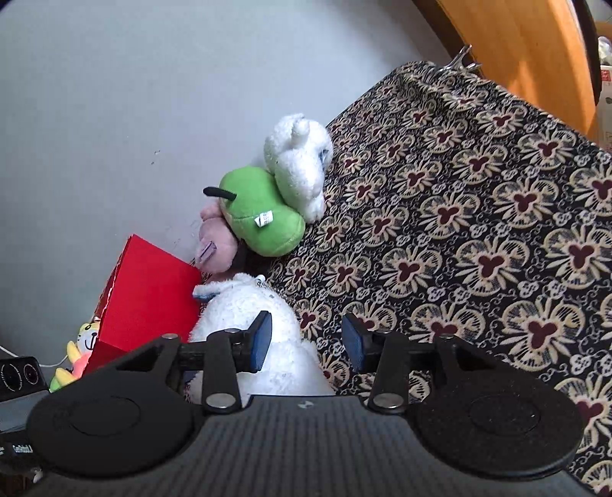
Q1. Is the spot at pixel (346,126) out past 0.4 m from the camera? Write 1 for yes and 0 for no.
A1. 0

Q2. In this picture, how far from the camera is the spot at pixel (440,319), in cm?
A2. 14.8 cm

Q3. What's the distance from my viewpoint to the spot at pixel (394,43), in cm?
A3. 28.2 cm

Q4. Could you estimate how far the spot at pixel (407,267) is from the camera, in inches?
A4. 7.2 in

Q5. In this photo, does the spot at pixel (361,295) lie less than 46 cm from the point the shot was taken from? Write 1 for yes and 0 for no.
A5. 1

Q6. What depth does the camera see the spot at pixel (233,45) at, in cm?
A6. 26.7 cm

